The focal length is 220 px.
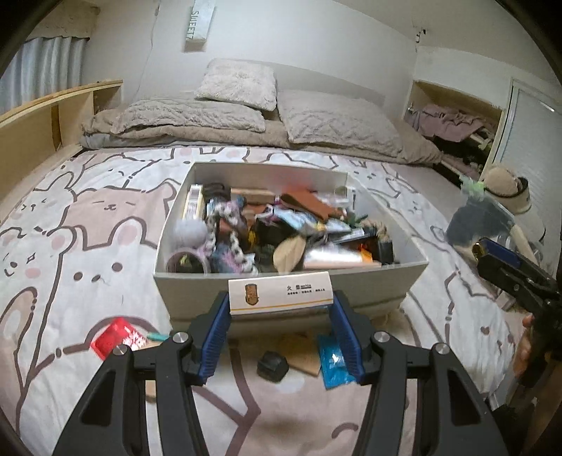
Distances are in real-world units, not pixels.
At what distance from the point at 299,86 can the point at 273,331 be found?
1323 mm

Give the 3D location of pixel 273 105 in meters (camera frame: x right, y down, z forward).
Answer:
(-0.027, -0.646, 0.886)

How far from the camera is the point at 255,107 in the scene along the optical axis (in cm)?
86.6

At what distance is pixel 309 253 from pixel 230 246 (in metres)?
0.093

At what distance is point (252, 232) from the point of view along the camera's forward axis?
26.5 cm

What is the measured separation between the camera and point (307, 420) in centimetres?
16.3

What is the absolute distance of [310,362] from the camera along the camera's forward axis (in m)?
0.218

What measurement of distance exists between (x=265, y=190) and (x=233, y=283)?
0.976 ft

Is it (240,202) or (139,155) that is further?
(139,155)

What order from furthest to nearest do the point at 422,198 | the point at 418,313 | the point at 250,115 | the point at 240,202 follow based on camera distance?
1. the point at 250,115
2. the point at 422,198
3. the point at 418,313
4. the point at 240,202

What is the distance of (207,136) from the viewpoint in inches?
29.48

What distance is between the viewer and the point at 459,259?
1.432ft

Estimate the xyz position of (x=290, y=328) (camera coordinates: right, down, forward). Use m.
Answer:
(0.014, 0.102, 0.237)

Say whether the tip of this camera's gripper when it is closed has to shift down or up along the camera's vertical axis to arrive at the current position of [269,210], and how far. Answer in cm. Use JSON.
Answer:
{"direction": "up", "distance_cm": 8.1}

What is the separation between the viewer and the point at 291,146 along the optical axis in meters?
0.862

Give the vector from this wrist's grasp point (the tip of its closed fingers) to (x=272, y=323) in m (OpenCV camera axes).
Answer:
(-0.006, 0.055, 0.090)

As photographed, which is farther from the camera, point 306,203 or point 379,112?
point 379,112

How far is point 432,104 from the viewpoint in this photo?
100.3 cm

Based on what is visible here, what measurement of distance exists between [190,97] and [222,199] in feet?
2.617

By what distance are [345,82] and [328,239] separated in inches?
52.45

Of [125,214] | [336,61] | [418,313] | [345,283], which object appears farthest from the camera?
[336,61]

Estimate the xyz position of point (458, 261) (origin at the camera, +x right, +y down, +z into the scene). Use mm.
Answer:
(479, 55, 426)

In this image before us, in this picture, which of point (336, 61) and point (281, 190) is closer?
point (281, 190)

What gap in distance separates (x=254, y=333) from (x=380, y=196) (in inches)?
23.25

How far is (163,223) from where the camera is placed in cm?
37.8

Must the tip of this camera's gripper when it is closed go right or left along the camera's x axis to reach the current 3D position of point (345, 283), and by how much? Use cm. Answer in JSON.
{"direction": "right", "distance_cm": 6.6}

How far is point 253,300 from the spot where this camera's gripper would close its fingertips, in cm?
3.0
